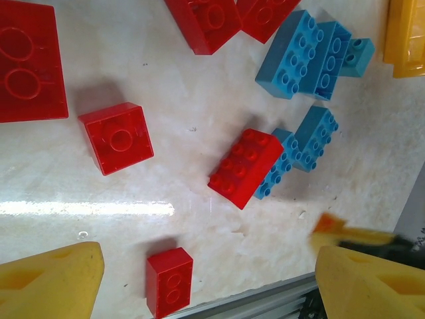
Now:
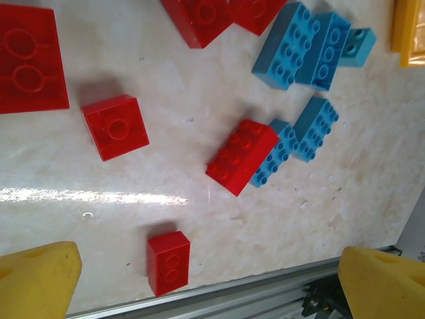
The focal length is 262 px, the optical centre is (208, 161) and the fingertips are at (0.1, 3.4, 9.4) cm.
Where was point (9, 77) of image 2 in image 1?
[1, 82]
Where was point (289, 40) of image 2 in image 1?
[295, 49]
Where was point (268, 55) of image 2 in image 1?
[273, 63]
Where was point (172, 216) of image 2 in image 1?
[172, 231]
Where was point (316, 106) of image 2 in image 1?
[317, 116]
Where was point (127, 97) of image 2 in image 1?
[130, 105]
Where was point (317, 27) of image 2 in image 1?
[321, 36]
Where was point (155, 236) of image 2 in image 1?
[154, 254]
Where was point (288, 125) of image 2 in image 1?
[291, 134]
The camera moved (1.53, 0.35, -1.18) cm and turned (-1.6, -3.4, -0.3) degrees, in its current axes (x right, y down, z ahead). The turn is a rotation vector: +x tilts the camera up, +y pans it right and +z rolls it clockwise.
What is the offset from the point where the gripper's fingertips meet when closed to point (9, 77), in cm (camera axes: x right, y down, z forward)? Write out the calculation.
In image 1: (1, 82)
Lens distortion: small
Without the rotation = (1, 82) rotated by (1.6, 3.4, 0.3) degrees = (24, 77)
Disparity in x = 24 - 9 = 15 px
Pixels from centre = 24 - 208 = -184 px
Depth = (focal length · move right - pixels from centre · move ahead) / disparity = (262 · 1.53 - (-184) · (-1.18)) / 15 = (400.86 - 217.12) / 15 = 183.74 / 15 = 12.2 cm
Right of the camera ≈ -9.4 cm
Down from the camera ≈ -4.0 cm
From the fingertips = (right, down, depth) - fingertips = (-9.4, -4.0, 12.2) - (0.1, 3.4, 9.4) = (-9.5, -7.4, 2.8) cm
Between the fingers? no
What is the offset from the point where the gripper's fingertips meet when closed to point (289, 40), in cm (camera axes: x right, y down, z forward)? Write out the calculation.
In image 1: (295, 49)
Lens distortion: small
Without the rotation = (295, 49) rotated by (1.6, 3.4, 0.3) degrees = (314, 38)
Disparity in x = 314 - 289 = 25 px
Pixels from centre = 314 - 208 = 106 px
Depth = (focal length · move right - pixels from centre · move ahead) / disparity = (262 · 1.53 - 106 · (-1.18)) / 25 = (400.86 - (-125.08)) / 25 = 525.94 / 25 = 21.0 cm
Right of the camera = (x - centre x) · depth / focal length = (289 - 208) · 21.0 / 262 = 6.5 cm
Down from the camera = (y - centre y) · depth / focal length = (40 - 161) · 21.0 / 262 = -9.7 cm
From the fingertips = (right, down, depth) - fingertips = (6.5, -9.7, 21.0) - (0.1, 3.4, 9.4) = (6.4, -13.1, 11.6) cm
Between the fingers? no
